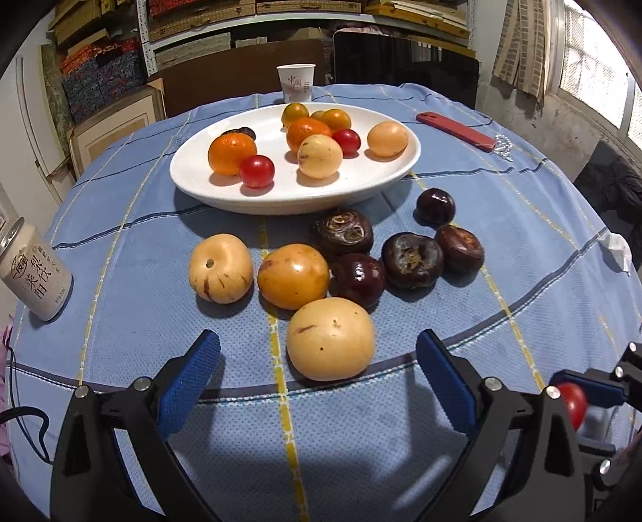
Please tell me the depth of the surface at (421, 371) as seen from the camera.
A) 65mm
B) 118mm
B)
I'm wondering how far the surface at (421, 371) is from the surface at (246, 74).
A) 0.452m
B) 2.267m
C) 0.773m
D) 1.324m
D)
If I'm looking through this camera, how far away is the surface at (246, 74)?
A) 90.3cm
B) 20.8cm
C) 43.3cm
A)
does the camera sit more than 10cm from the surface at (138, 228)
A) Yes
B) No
A)
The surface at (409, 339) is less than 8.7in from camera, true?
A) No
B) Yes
B)
